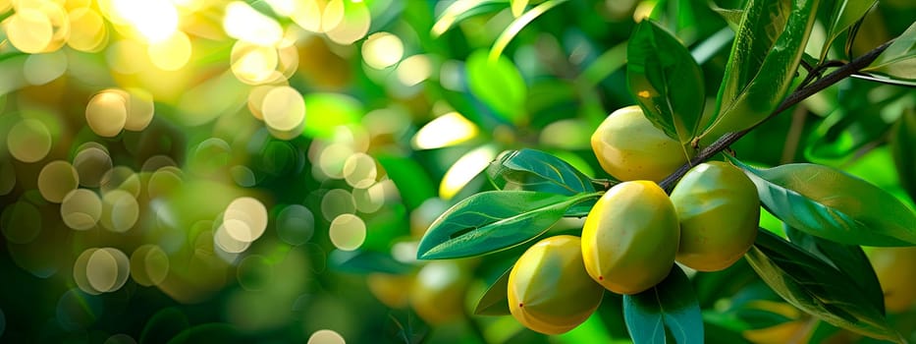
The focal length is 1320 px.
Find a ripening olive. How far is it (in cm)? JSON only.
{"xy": [630, 237], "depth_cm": 26.6}
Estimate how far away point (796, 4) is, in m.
0.249
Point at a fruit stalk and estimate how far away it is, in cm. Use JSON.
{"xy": [779, 110], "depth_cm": 27.5}
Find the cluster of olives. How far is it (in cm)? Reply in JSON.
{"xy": [635, 228], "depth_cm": 26.5}
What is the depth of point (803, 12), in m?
0.246
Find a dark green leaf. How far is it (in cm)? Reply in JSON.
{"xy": [494, 222], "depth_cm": 28.1}
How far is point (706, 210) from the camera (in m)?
0.270
